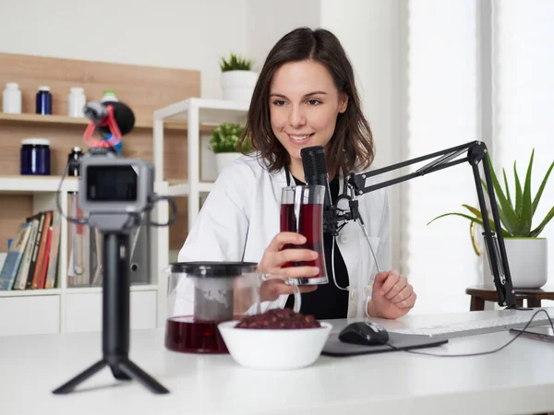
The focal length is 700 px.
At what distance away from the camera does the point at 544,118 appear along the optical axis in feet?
9.08

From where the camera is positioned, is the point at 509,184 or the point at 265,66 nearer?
the point at 265,66

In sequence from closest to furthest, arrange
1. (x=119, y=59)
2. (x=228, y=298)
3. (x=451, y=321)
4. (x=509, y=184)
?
(x=228, y=298), (x=451, y=321), (x=509, y=184), (x=119, y=59)

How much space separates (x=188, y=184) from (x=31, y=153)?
767mm

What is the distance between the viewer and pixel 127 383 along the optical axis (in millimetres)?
830

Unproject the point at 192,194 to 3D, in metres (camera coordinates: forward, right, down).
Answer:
(3.03, -0.37, -0.06)

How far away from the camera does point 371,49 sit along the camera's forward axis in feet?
11.0

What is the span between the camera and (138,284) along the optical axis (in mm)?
2934

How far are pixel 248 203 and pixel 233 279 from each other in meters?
0.75

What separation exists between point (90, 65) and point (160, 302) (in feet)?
4.37

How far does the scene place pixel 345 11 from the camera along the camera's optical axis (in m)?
3.26

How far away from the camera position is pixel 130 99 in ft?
11.7

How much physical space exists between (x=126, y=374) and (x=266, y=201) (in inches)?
39.5

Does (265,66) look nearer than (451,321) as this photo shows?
No

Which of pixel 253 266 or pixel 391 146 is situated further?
pixel 391 146

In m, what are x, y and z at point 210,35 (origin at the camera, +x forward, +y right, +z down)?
(3.75, -0.35, -0.92)

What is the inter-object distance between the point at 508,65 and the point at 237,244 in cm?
181

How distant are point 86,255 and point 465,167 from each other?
5.62ft

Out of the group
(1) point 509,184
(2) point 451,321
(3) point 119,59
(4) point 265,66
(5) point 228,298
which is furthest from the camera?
(3) point 119,59

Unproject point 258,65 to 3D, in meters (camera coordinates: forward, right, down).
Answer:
(3.67, -0.10, -0.75)

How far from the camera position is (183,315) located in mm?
1082

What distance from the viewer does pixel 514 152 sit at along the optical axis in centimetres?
288

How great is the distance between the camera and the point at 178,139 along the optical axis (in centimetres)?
369
